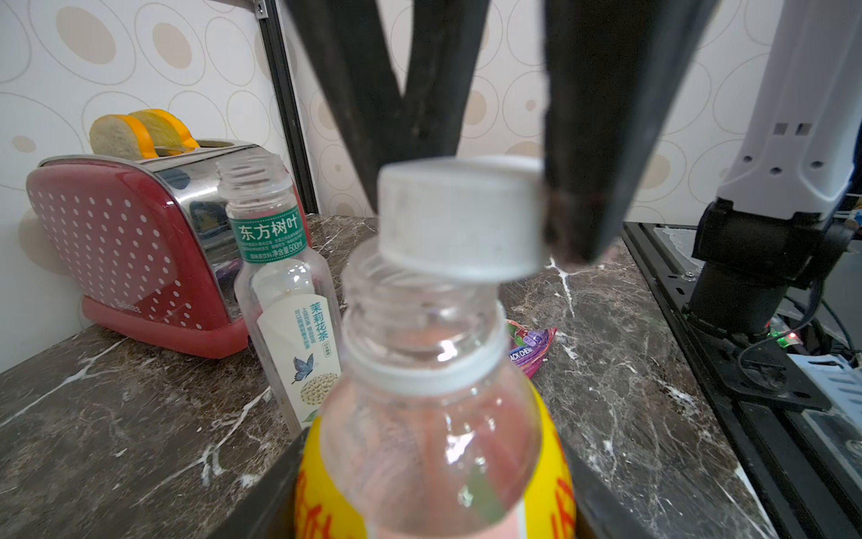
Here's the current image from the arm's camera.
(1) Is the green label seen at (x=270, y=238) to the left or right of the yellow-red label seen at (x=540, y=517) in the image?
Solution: Left.
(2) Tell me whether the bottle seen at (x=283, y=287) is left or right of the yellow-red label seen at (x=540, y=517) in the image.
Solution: Left.
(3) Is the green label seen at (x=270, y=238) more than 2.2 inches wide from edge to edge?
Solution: No.
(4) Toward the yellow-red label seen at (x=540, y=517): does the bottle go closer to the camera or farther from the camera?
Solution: Closer.
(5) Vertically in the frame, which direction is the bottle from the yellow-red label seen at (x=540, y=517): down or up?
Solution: Up.
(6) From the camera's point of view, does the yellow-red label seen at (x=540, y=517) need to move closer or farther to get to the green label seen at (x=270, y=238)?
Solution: Farther.
